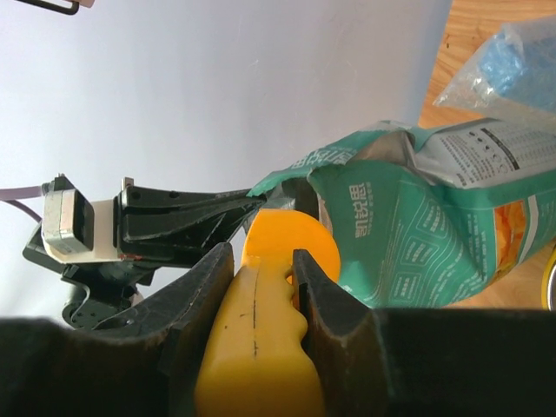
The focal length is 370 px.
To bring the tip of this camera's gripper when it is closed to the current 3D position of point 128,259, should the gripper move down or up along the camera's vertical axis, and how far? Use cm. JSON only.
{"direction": "down", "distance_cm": 2.8}

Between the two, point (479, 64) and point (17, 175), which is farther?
point (17, 175)

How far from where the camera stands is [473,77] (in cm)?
26.5

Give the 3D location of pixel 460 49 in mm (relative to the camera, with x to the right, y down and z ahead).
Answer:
(295, -256, 595)

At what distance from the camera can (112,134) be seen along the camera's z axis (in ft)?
2.234

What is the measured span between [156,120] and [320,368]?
0.685 meters

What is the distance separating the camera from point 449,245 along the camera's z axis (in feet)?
1.073

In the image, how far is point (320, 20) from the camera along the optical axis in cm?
63.7

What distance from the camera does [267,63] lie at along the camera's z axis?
2.169 feet

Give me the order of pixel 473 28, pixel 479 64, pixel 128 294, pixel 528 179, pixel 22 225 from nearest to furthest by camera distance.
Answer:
pixel 479 64 → pixel 528 179 → pixel 128 294 → pixel 473 28 → pixel 22 225

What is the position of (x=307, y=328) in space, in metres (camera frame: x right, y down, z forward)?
(0.007, 0.027, 0.084)

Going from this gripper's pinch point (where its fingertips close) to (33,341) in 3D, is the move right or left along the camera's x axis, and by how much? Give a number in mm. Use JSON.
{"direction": "left", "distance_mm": 17}

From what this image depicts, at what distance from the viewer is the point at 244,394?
0.215 feet

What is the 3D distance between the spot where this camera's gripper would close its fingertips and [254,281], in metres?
0.038

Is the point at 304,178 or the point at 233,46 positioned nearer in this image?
the point at 304,178

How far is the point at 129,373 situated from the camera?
0.050 m

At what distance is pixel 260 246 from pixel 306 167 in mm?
132

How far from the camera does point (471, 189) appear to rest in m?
0.319

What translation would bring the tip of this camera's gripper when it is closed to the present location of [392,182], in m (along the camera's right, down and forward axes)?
(0.099, -0.038, 0.152)

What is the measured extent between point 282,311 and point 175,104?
2.119ft

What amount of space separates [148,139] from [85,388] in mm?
705

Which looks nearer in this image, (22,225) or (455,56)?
(455,56)

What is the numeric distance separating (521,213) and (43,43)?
2.280ft

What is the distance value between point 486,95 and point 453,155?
0.079 m

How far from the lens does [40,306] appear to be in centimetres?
86.5

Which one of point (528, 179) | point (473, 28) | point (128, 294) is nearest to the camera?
point (528, 179)

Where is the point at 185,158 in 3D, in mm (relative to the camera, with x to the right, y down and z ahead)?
(-181, -98, 730)
